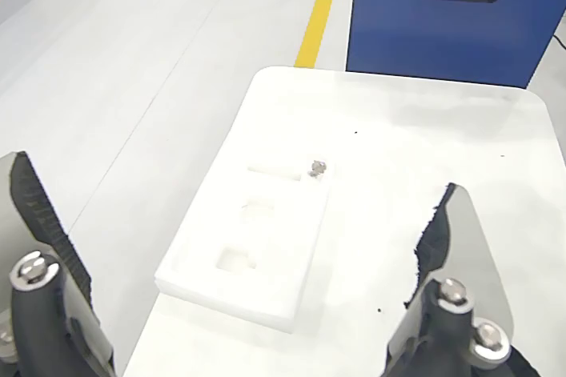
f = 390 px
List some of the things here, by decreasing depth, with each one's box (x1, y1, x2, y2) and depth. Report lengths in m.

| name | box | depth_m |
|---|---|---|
| small metal part | [10, 251, 59, 291] | 0.079 |
| small metal part | [468, 317, 512, 369] | 0.075 |

